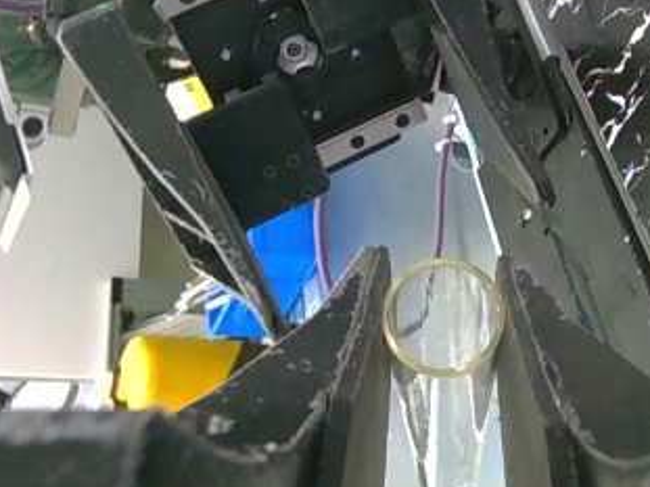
[request] Would you say point 97,253 lies more than 1000 millimetres from where the camera is? Yes or no?
[reply] Yes
[request] How far apart, point to point, are point 224,161 and point 345,44? [millimeters] Answer in a sentence.
[reply] They're about 62 millimetres apart.
[request] Compared with point 103,187, is point 437,145 farther from the camera? Yes or no?
[reply] No
[request] Tell me the distance from the viewpoint to point 550,126. [millimeters] Answer in a sentence.
[reply] That's 595 millimetres.
[request] Depth of point 224,161 from the viewer? [millimeters] Answer in a sentence.
[reply] Point 224,161 sits about 307 millimetres away.
[request] How far is point 65,333 from where the picture was taken? [millimeters] Answer in a sentence.
[reply] Its depth is about 2484 millimetres.
[request] Measure point 103,187 to point 437,145, straight line. [millimeters] Answer in a sentence.
[reply] That's roughly 2181 millimetres.
